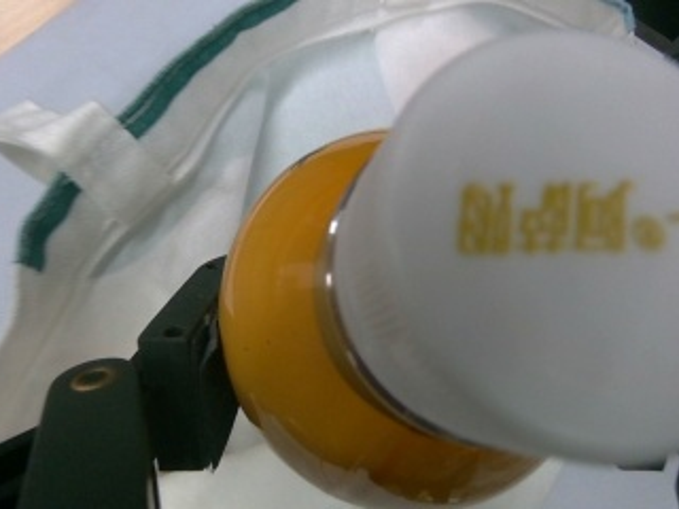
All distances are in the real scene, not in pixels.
the spot at (164, 361) → the spot at (132, 181) length: 3.9 in.
camera depth of the spot at (30, 374): 5.6 in.
greater camera distance (the spot at (652, 149), the spot at (151, 408)): The spot at (151, 408).
the spot at (7, 37) depth value: 11.3 in.
nearer of the spot at (3, 56) and the spot at (132, 181): The spot at (132, 181).
the spot at (164, 361) camera depth: 3.1 in.
